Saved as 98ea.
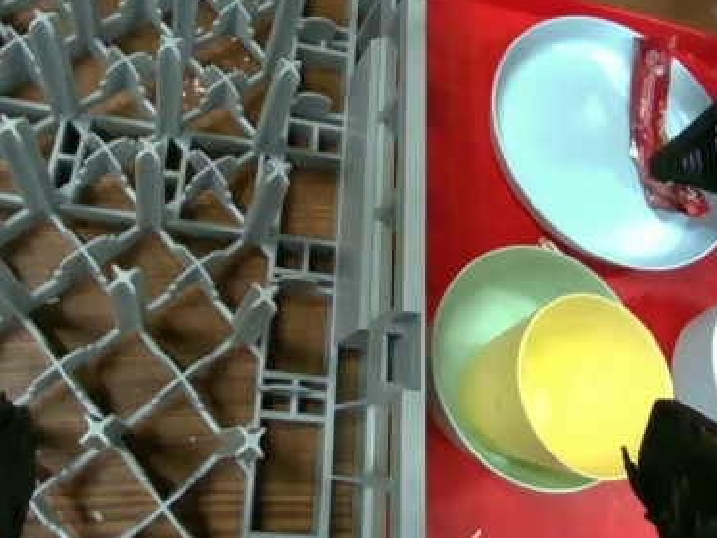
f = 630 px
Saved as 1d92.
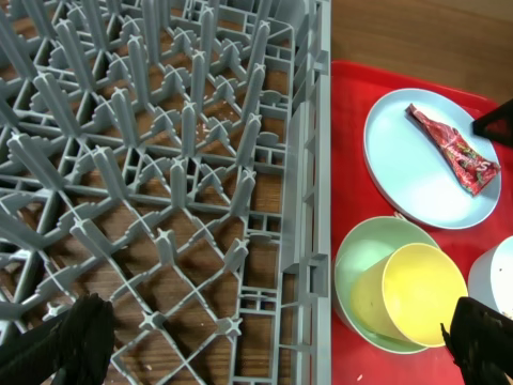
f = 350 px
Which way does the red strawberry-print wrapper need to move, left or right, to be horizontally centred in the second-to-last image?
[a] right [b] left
[b] left
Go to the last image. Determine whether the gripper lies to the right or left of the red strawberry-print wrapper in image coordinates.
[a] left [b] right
[a] left
